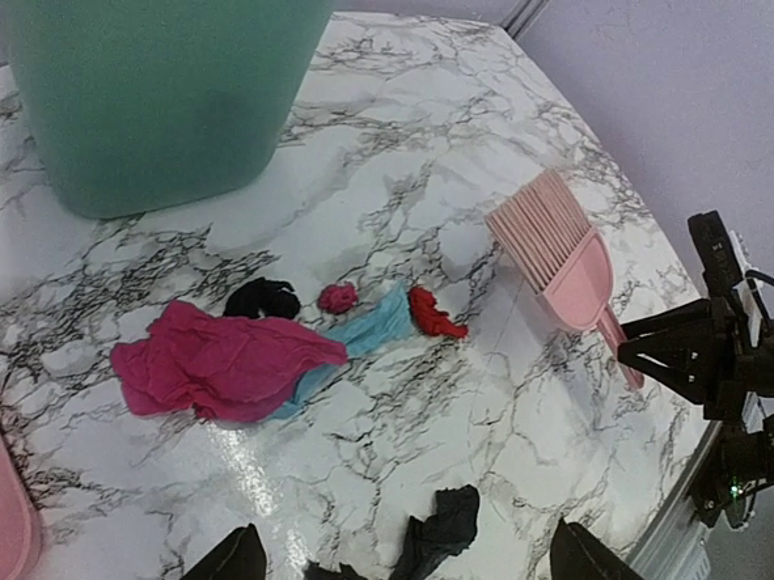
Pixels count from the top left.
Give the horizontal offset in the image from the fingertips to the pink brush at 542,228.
About 9.9 centimetres right.
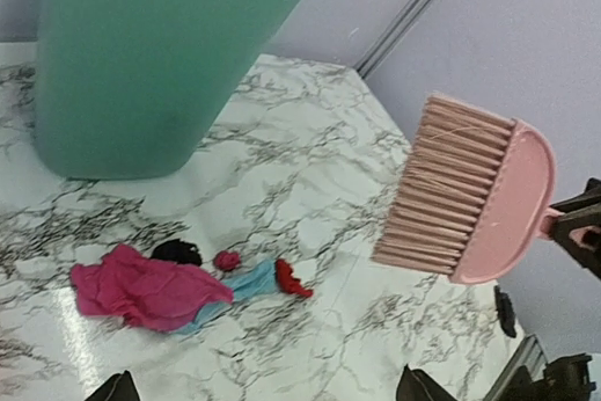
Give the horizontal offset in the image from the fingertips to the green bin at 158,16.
About 7.2 centimetres left.
